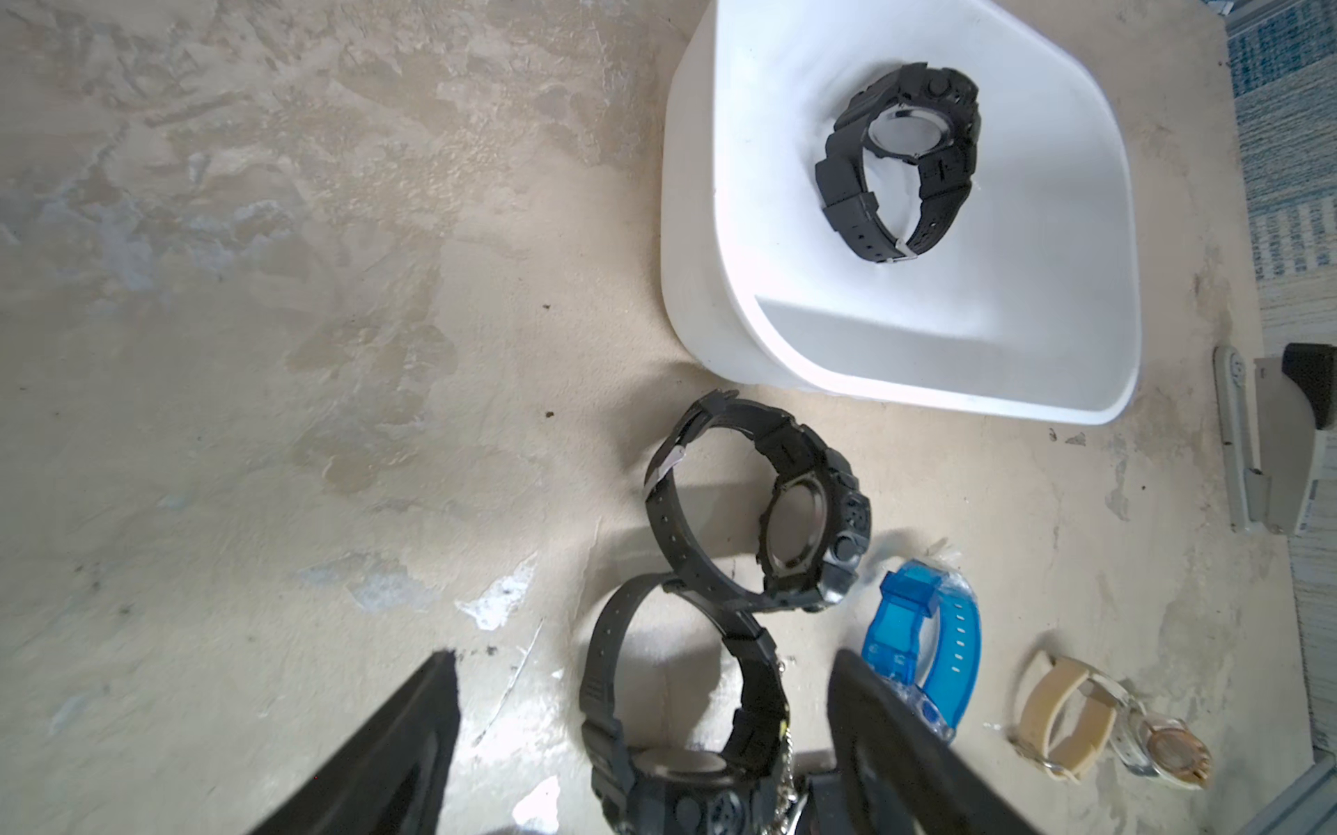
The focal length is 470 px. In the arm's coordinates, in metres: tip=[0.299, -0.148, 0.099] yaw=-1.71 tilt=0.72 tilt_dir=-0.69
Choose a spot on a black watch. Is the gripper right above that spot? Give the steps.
Black watch: at (819, 517)
Going straight down, the gripper lands at: (552, 581)
Gap right in the image ≈ 0.086 m
Gap up in the image ≈ 0.022 m
Image right, in the arm's axes = (cos(yaw), sin(yaw)) = (cos(-1.71), sin(-1.71)) = (-0.139, -0.990)
Image up, in the arm's axes = (-sin(yaw), cos(yaw)) = (0.990, -0.139)
Move = gap right * image right + gap up * image up = 0.086 * (-0.139, -0.990) + 0.022 * (0.990, -0.139) = (0.010, -0.088) m
New position = tip + move = (0.299, -0.148) + (0.010, -0.088) = (0.309, -0.236) m
Length of the move = sqrt(0.010^2 + (-0.088)^2) = 0.089 m
Lined up (within 0.02 m)? 0.089 >= 0.02, so no
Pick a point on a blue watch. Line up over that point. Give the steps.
Blue watch: at (916, 595)
Going straight down, the gripper lands at: (552, 581)
Gap right in the image ≈ 0.160 m
Gap up in the image ≈ -0.016 m
Image right, in the arm's axes = (cos(yaw), sin(yaw)) = (cos(-1.71), sin(-1.71)) = (-0.139, -0.990)
Image up, in the arm's axes = (-sin(yaw), cos(yaw)) = (0.990, -0.139)
Move = gap right * image right + gap up * image up = 0.160 * (-0.139, -0.990) + (-0.016) * (0.990, -0.139) = (-0.038, -0.156) m
New position = tip + move = (0.299, -0.148) + (-0.038, -0.156) = (0.261, -0.304) m
Length of the move = sqrt((-0.038)^2 + (-0.156)^2) = 0.161 m
Lined up already (within 0.02 m)? 0.161 >= 0.02, so no
